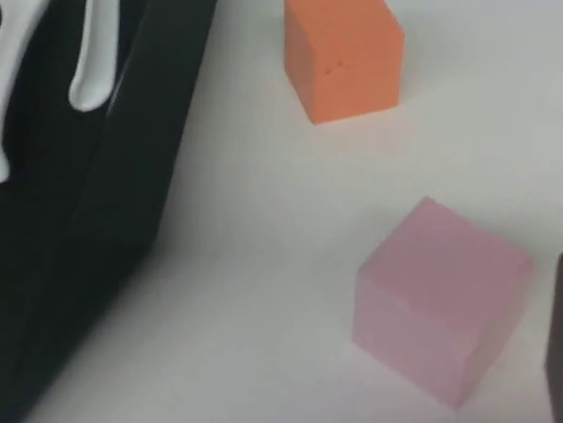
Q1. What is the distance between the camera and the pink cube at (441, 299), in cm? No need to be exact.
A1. 23 centimeters

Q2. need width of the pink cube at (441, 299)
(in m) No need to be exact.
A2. 0.04 meters

